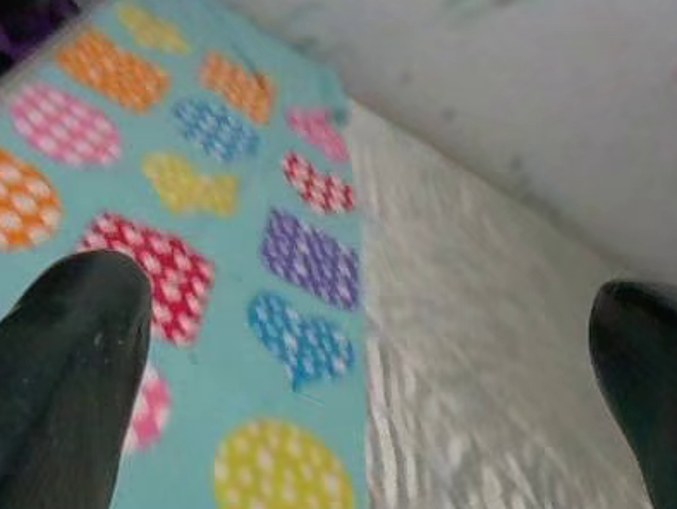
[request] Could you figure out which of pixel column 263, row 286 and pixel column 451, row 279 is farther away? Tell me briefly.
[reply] Looks like pixel column 451, row 279.
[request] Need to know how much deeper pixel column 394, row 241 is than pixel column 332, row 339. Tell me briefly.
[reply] It's 262 millimetres deeper.
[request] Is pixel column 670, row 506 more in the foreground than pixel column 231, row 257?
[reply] Yes
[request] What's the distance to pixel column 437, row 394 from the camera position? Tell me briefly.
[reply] Approximately 793 millimetres.
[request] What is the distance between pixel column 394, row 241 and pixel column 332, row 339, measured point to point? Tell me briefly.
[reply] Somewhere around 297 millimetres.
